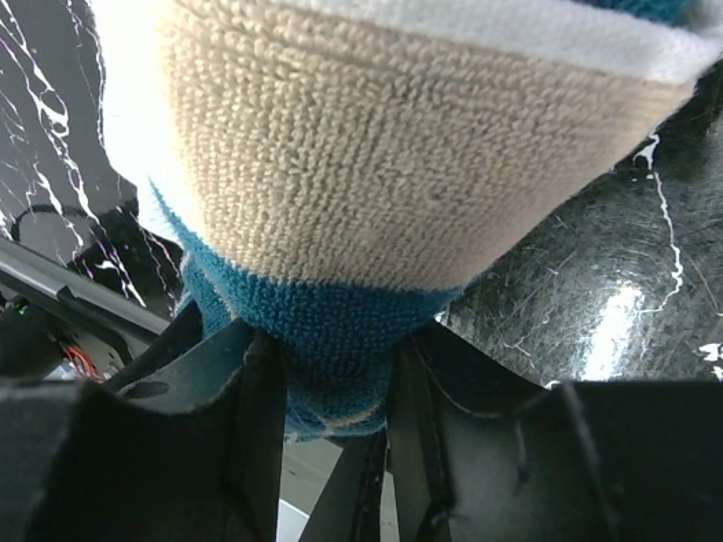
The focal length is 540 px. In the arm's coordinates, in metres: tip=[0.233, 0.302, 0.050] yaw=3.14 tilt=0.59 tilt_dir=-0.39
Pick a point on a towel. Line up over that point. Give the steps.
Towel: at (369, 77)
Where the gripper would land: (403, 211)
Error right in the image ≈ 0.030 m, ignoring height (the point only appears left of the landing spot because of the viewpoint)
Error up in the image ≈ 0.081 m
Image right, in the arm's axes = (cos(yaw), sin(yaw)) = (cos(3.14), sin(3.14)) = (-1.000, 0.002)
Image up, in the arm's axes = (-sin(yaw), cos(yaw)) = (-0.002, -1.000)
Move = error right × image right + error up × image up = 0.030 × (-1.000, 0.002) + 0.081 × (-0.002, -1.000) = (-0.030, -0.081) m
Goal = tip + move = (0.233, 0.302) + (-0.030, -0.081) = (0.203, 0.221) m
Length of the move = √((-0.030)² + (-0.081)²) = 0.086 m
Lined up before the move (within 0.02 m)? 0.086 ≥ 0.02, so no
